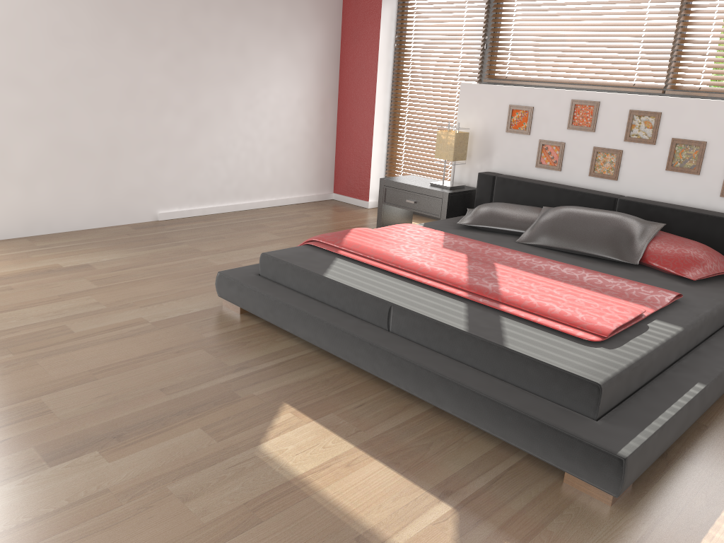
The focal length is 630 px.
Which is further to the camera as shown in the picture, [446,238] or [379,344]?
[446,238]

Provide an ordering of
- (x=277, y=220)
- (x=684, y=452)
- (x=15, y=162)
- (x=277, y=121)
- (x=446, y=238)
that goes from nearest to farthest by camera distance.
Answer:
(x=684, y=452), (x=446, y=238), (x=15, y=162), (x=277, y=220), (x=277, y=121)

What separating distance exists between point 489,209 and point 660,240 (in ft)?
3.41

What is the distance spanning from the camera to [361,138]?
5901mm

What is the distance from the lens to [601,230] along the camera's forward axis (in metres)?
3.51

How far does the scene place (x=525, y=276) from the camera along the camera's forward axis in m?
2.94

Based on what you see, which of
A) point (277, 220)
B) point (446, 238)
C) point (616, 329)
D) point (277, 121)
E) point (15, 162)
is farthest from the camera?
point (277, 121)

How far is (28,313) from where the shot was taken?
3067mm

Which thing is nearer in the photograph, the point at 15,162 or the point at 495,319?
the point at 495,319

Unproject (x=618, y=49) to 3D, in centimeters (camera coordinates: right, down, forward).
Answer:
(178, -154, 435)

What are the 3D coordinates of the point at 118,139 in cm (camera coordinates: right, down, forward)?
(-180, -97, 462)

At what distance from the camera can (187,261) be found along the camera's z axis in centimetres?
402

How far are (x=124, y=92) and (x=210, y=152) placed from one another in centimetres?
85

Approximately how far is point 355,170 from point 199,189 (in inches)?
61.1

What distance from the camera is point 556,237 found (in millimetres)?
3628

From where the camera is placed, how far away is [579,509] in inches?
75.0

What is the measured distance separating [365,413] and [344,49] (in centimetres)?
436

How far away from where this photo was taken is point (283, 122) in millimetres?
5649

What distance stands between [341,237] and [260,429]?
1426mm

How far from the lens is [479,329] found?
242 centimetres

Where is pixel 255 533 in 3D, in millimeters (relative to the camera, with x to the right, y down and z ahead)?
(-292, 718, 1719)

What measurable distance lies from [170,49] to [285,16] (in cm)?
114

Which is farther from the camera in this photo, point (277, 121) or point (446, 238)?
point (277, 121)
